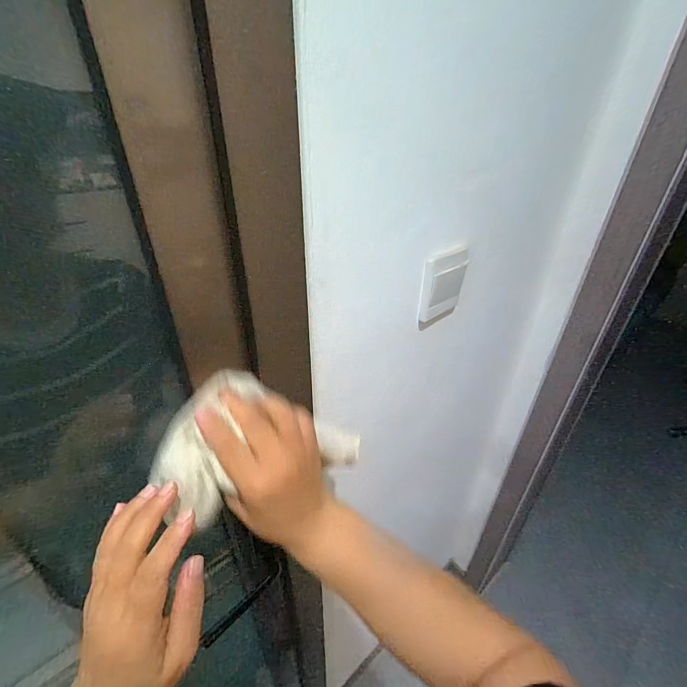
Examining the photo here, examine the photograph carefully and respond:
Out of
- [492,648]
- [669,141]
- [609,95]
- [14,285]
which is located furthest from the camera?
[609,95]

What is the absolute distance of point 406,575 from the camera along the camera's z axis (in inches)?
12.61

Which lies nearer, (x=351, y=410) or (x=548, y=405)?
(x=548, y=405)

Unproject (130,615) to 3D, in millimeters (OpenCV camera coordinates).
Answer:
(-136, 173, 223)

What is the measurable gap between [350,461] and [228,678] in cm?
119.2

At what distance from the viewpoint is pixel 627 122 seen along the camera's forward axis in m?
0.61

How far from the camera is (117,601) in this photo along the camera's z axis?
0.23 m

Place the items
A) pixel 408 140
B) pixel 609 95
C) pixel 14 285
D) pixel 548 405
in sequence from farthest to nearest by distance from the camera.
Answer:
1. pixel 408 140
2. pixel 548 405
3. pixel 609 95
4. pixel 14 285

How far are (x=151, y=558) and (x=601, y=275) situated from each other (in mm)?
860

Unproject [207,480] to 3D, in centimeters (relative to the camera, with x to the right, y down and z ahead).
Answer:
(-11.8, 11.8, 30.2)

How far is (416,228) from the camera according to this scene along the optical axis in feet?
3.54

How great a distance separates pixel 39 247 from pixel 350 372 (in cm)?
94.9

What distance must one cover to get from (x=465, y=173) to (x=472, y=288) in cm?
30.9

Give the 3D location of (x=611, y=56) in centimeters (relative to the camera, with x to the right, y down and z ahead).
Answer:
(47.6, -50.9, 62.3)

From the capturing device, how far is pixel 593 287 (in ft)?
2.42

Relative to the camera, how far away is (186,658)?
24.5 cm

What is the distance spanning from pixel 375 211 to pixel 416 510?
42.06 inches

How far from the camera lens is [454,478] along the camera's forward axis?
120.4 centimetres

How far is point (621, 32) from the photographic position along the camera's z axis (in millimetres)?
602

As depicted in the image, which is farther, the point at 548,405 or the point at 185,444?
the point at 548,405

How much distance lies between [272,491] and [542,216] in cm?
83.2

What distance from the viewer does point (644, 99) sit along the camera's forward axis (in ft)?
1.89

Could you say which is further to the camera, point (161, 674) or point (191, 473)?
point (191, 473)
